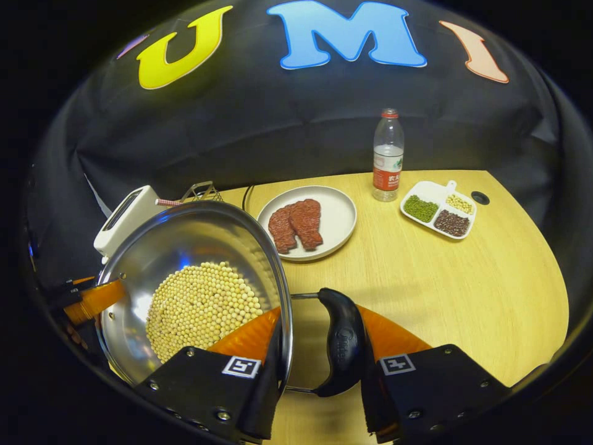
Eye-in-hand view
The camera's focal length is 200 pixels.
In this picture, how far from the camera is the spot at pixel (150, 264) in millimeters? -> Approximately 214 mm.
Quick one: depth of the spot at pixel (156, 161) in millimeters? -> Approximately 488 mm.
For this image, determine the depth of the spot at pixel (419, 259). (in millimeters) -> Approximately 286 mm.
